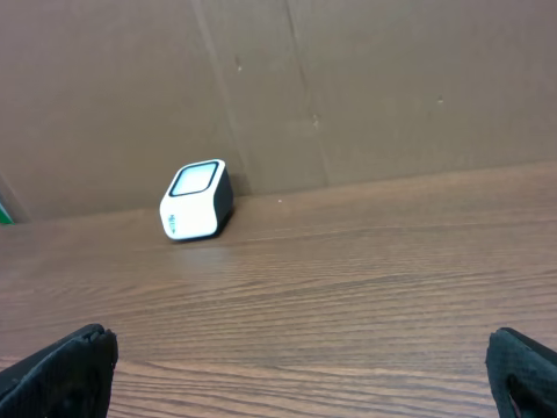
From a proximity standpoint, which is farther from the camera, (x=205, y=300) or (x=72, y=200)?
(x=72, y=200)

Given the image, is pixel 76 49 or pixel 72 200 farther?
pixel 72 200

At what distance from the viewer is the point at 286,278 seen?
17.61 inches

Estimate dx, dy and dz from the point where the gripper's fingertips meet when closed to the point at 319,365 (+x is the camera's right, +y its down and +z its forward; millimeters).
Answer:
(28, 99, 224)

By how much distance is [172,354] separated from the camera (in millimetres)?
383

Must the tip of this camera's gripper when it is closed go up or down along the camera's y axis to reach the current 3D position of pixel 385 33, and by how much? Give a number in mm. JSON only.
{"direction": "up", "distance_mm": 286}

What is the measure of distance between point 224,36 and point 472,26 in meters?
0.364

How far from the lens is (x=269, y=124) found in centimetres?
64.2

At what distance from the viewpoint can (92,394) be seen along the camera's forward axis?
3.34 inches

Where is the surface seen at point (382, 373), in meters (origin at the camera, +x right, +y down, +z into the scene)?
(0.083, 0.131, 0.294)

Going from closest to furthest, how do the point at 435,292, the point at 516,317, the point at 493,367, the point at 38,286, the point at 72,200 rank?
the point at 493,367 → the point at 516,317 → the point at 435,292 → the point at 38,286 → the point at 72,200

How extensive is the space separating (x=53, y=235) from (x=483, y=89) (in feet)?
2.745

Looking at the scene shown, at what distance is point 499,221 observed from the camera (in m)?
0.432

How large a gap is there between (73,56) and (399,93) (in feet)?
1.889

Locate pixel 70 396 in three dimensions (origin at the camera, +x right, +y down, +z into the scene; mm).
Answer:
(-41, 37, 77)

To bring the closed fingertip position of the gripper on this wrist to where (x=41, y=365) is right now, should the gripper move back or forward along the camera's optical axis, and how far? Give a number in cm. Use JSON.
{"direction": "back", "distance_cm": 2.1}

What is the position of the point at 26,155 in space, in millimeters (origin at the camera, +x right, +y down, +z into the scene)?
(-546, -117, 858)

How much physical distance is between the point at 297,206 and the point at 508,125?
1.128ft

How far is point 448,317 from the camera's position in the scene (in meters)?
0.324

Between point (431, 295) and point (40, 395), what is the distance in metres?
0.348

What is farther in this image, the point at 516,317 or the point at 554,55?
the point at 554,55

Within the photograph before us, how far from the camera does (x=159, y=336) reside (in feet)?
1.363

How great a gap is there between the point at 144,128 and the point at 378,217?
1.548ft

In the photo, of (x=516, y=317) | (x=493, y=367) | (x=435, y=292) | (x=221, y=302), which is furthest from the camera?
(x=221, y=302)

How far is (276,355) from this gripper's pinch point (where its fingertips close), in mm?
267

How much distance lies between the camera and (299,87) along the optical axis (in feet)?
1.963

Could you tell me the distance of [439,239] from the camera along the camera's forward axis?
43.2 cm
